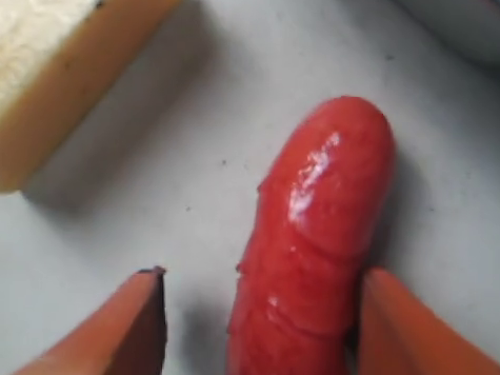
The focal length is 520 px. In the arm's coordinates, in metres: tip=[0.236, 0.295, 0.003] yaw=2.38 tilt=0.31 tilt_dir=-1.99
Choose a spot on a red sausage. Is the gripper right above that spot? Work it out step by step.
Red sausage: pixel (310, 262)
Where the gripper would land: (261, 304)
Error right in the picture: about 0.010 m
Error up in the picture: about 0.014 m
Picture right, in the arm's axes = (cos(yaw), sin(yaw)) = (cos(2.38), sin(2.38)) = (-0.724, 0.690)
Picture up, in the arm's axes = (-sin(yaw), cos(yaw)) = (-0.690, -0.724)
Move = error right * picture right + error up * picture up = 0.010 * (-0.724, 0.690) + 0.014 * (-0.690, -0.724) = (-0.017, -0.003) m
New position = tip + move = (0.236, 0.295) + (-0.017, -0.003) = (0.219, 0.292) m
Distance to move = sqrt((-0.017)^2 + (-0.003)^2) = 0.017 m
Lined up (within 0.02 m)? 0.017 < 0.02, so yes
